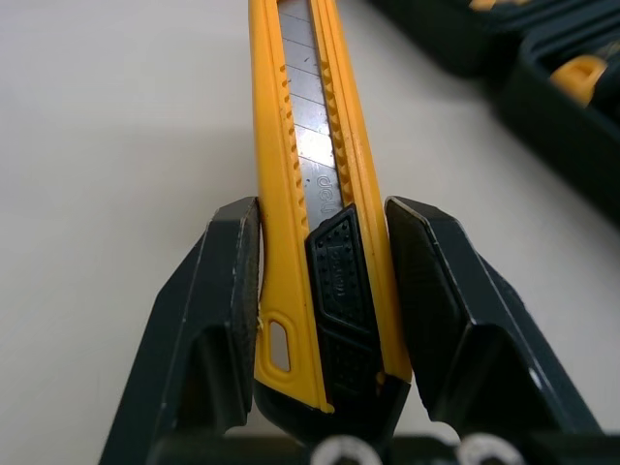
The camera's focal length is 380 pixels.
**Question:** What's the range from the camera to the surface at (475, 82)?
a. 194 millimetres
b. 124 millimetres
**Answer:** a. 194 millimetres

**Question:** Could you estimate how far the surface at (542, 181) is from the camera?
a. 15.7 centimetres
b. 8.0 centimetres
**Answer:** a. 15.7 centimetres

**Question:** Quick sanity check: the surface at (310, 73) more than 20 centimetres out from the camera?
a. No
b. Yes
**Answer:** a. No

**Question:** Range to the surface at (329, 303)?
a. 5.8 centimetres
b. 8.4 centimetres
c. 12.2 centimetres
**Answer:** b. 8.4 centimetres

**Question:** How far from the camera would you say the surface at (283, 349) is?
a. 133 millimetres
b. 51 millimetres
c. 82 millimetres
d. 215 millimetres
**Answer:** c. 82 millimetres

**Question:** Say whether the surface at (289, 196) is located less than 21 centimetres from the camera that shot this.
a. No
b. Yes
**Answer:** b. Yes

